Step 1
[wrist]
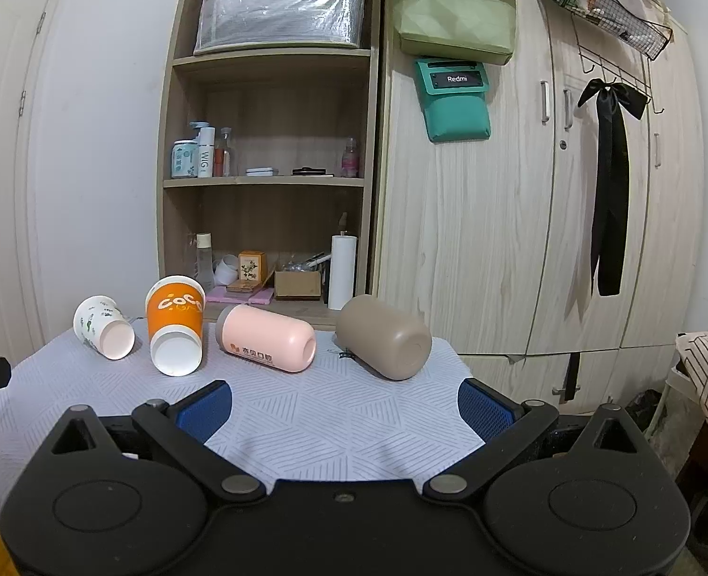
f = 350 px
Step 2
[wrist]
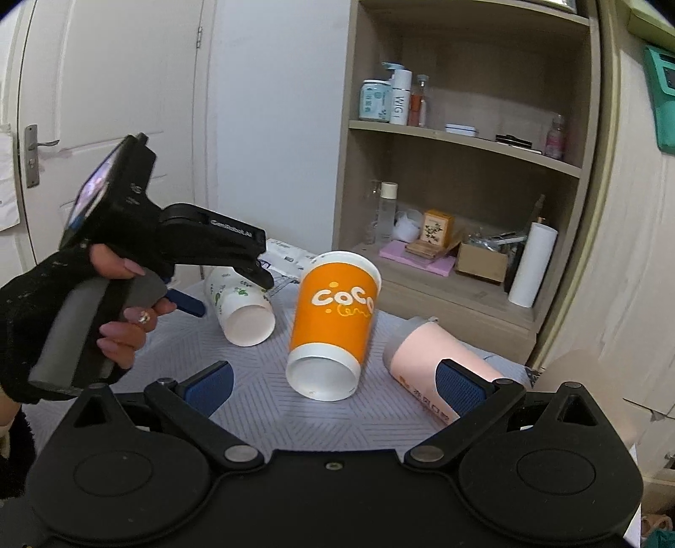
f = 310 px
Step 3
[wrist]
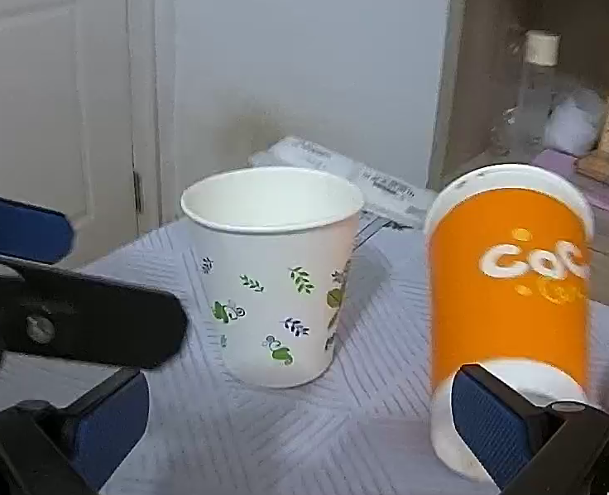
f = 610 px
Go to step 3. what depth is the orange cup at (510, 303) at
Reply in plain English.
From the lens, the orange cup at (510, 303) is about 23.0 cm away.
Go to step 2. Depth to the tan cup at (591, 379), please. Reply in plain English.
The camera is separated from the tan cup at (591, 379) by 19.1 cm.
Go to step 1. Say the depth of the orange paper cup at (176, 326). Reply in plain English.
The orange paper cup at (176, 326) is at a depth of 34.2 cm.
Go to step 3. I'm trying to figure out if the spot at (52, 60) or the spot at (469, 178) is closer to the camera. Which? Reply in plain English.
In the comparison between the spot at (52, 60) and the spot at (469, 178), the closer to the camera is the spot at (469, 178).
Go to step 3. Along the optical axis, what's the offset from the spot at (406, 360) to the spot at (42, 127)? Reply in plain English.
The spot at (42, 127) is more remote from the camera than the spot at (406, 360) by 89.3 cm.
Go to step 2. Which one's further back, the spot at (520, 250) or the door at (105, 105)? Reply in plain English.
Between the spot at (520, 250) and the door at (105, 105), the more distant from the lens is the door at (105, 105).
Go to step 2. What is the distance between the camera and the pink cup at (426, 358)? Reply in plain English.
Along the camera's viewing axis, the pink cup at (426, 358) is 24.2 cm out.
